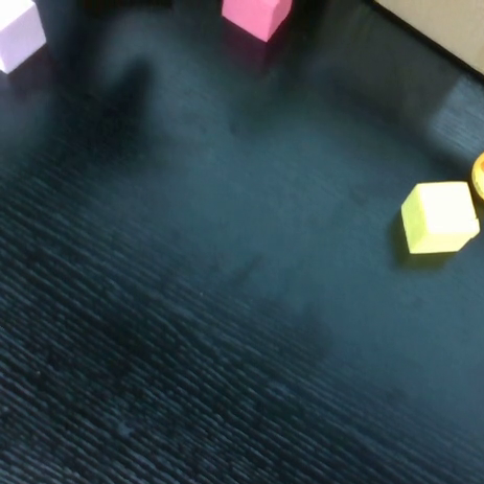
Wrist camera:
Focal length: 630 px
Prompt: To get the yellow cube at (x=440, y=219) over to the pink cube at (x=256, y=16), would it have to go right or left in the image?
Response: left

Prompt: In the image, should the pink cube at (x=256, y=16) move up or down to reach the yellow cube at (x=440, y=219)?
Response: down

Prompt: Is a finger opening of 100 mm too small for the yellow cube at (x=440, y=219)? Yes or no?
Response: no

